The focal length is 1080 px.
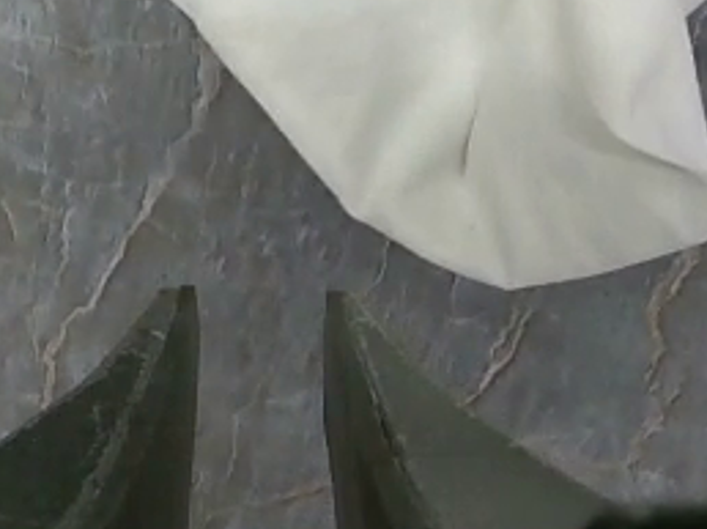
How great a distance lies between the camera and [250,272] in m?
0.19

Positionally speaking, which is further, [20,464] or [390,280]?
[390,280]

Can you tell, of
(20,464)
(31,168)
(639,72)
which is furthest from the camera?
(31,168)

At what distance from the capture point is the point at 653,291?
0.20 metres

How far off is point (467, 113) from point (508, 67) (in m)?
0.01

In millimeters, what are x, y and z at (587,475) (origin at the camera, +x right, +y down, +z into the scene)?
(45, 41, 216)

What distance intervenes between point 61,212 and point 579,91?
86 mm

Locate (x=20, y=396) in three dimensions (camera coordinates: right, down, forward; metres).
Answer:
(-0.060, 0.024, 0.191)

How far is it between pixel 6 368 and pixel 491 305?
88 mm

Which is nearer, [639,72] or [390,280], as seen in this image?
[639,72]

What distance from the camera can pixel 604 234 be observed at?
16.7cm

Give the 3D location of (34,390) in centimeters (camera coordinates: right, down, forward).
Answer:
(-5.7, 2.3, 19.1)

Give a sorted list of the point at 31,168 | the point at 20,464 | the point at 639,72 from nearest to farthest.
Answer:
the point at 20,464
the point at 639,72
the point at 31,168

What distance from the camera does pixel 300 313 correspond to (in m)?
0.19

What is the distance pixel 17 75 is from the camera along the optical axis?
16.6 centimetres

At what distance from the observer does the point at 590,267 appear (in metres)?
0.17

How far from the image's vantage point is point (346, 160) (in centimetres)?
17.8

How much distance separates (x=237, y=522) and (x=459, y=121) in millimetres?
89

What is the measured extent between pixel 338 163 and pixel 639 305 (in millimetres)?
64

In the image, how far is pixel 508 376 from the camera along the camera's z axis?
20.4 cm

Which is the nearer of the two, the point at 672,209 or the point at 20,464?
the point at 20,464

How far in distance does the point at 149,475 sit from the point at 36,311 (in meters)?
0.10

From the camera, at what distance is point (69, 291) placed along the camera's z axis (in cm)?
18.4
